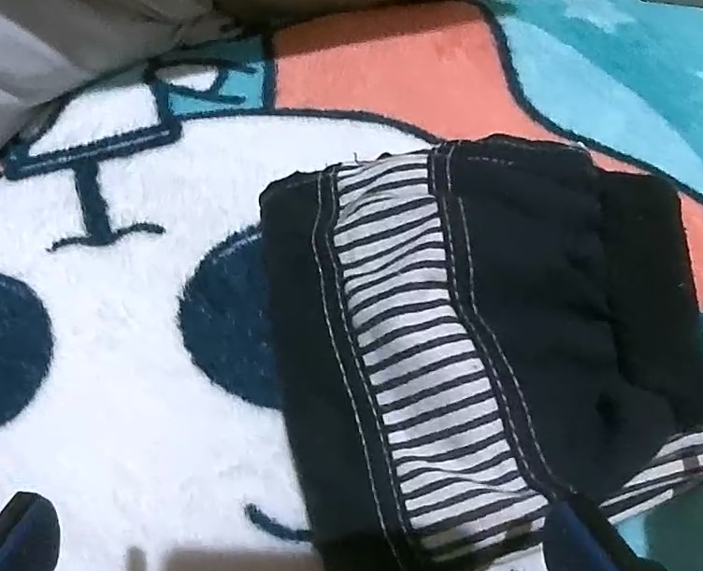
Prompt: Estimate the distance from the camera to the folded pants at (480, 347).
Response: roughly 163 mm

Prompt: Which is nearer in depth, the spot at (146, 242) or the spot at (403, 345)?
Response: the spot at (403, 345)

